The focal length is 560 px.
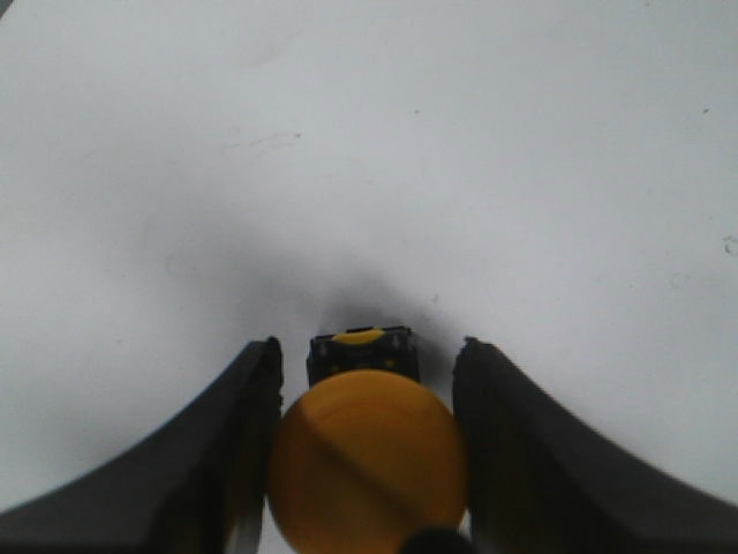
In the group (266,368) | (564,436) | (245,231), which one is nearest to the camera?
(564,436)

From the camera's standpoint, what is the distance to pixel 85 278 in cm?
17.3

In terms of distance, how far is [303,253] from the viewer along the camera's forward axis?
18.0cm

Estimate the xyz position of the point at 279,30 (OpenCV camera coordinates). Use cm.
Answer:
(-2.9, -7.0, 18.0)

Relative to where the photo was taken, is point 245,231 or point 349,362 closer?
point 349,362

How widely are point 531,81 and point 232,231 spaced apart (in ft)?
0.36

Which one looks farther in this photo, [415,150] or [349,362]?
[415,150]

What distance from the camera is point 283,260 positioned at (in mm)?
180

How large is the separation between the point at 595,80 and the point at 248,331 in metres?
0.14

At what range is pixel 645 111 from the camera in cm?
19.4

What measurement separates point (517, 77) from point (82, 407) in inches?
6.79

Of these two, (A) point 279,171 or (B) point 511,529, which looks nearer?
(B) point 511,529

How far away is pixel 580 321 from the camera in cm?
19.0

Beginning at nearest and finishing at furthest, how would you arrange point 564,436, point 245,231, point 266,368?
point 564,436 < point 266,368 < point 245,231

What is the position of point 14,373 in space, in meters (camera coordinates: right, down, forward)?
(-0.106, 0.036, 0.170)

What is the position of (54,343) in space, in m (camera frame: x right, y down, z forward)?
(-0.095, 0.028, 0.172)

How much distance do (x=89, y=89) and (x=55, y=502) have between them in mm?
143

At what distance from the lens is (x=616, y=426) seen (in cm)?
19.1

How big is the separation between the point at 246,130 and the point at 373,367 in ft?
0.29

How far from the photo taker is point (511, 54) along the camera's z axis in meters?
0.19

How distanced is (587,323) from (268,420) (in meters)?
0.12

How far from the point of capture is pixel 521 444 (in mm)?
88

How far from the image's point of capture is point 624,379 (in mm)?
192
